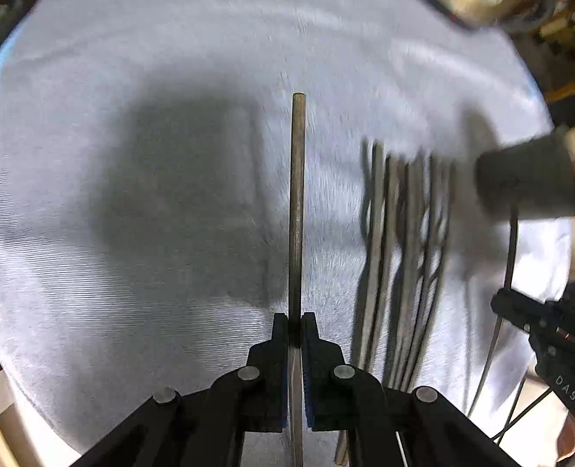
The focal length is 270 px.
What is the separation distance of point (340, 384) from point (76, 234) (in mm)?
157

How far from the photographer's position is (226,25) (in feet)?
0.501

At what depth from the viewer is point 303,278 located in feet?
0.507

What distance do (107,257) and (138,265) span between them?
0.021 meters

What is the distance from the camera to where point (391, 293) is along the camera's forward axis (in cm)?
16.5

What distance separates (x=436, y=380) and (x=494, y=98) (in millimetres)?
330

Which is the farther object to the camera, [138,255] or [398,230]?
[398,230]

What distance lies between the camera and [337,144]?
166mm

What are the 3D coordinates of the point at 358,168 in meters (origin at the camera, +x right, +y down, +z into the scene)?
(0.047, -0.043, 0.169)

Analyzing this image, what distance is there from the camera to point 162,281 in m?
0.135

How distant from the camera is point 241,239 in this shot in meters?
0.148

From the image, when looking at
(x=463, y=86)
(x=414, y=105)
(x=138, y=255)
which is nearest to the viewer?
(x=138, y=255)

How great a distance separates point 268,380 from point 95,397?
5.46 inches

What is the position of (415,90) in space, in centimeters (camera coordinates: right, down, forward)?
(11.0, -12.6, 18.9)

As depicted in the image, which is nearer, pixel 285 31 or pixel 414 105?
pixel 285 31

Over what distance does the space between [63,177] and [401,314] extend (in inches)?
9.45

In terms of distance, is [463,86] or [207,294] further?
[463,86]

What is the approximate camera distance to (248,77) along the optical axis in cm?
15.4

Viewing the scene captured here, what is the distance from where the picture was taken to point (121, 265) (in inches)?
5.10

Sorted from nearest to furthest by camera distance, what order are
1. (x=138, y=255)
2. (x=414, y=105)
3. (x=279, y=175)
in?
(x=138, y=255)
(x=279, y=175)
(x=414, y=105)

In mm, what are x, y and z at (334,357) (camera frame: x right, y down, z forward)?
(17, 45, 89)

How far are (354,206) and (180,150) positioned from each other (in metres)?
0.112

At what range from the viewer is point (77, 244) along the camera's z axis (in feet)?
0.402
